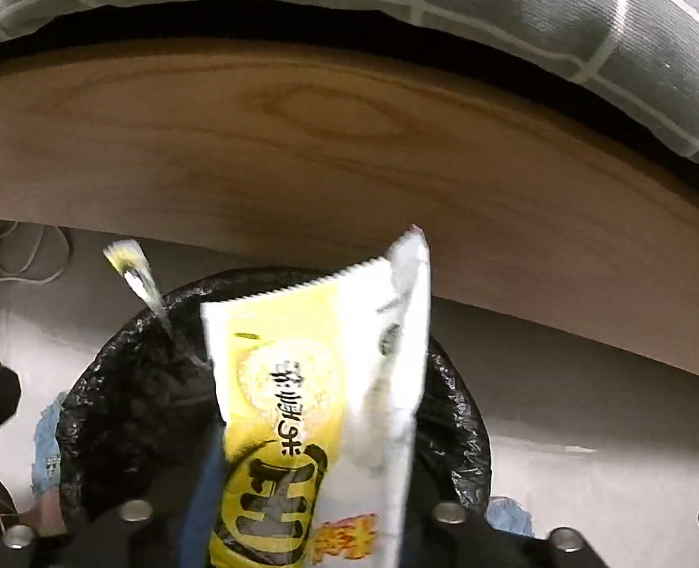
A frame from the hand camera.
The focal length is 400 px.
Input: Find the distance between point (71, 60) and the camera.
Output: around 12 cm
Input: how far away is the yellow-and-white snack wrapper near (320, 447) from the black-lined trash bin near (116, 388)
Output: around 21 cm
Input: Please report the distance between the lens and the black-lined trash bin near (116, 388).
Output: around 24 cm
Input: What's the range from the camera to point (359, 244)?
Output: around 23 cm
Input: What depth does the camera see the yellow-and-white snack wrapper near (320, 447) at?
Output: around 10 cm
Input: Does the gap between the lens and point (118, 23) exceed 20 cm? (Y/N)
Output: N
